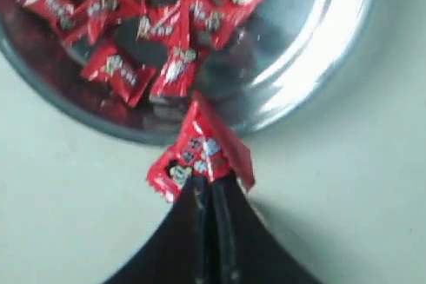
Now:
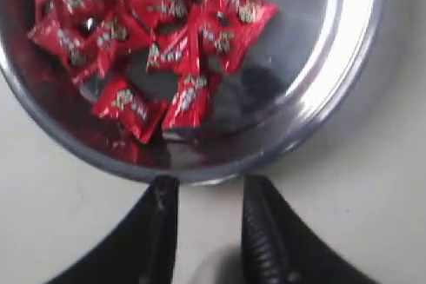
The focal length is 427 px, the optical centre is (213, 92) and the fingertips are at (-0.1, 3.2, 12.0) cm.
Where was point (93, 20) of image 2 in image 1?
out of view
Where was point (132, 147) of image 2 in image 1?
[120, 109]
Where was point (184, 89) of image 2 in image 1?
[173, 62]
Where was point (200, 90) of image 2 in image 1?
[189, 64]
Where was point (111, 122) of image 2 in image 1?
[100, 84]
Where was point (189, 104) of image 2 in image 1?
[177, 75]
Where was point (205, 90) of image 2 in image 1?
[193, 64]
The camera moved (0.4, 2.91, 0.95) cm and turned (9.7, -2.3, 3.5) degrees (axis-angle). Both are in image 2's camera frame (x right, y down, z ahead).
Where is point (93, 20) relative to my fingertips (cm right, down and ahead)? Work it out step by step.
Same point in image 1: out of view, so can't triangulate
Depth: about 27.6 cm
Right of the camera = (x - centre x) * depth / focal length = (93 - 213) * 27.6 / 427 = -7.8 cm
Down from the camera = (y - centre y) * depth / focal length = (20 - 92) * 27.6 / 427 = -4.7 cm
Offset = (right, down, depth) - fingertips = (-7.8, -4.7, 27.6) - (-0.1, 3.2, 12.0) = (-7.7, -7.9, 15.6) cm
Would closing now pinch that exact spot? no
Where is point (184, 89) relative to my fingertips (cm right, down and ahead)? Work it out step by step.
Same point in image 1: (173, 62)
Lens distortion: small
With the camera's turn undone = (173, 62) rotated by (-9.7, 2.3, -3.5) degrees = (191, 136)
Parallax in y = 136 - 89 = 47 px
Pixels from centre = 136 - 92 = 44 px
Depth = (focal length * move down - pixels from centre * move ahead) / parallax = (427 * 2.91 - 44 * 0.95) / 47 = (1242.57 - 41.8) / 47 = 1200.77 / 47 = 25.5 cm
Right of the camera = (x - centre x) * depth / focal length = (184 - 213) * 25.5 / 427 = -1.7 cm
Down from the camera = (y - centre y) * depth / focal length = (89 - 92) * 25.5 / 427 = -0.2 cm
Offset = (right, down, depth) - fingertips = (-1.7, -0.2, 25.5) - (-0.1, 3.2, 12.0) = (-1.6, -3.4, 13.5) cm
Would closing now pinch that exact spot? no
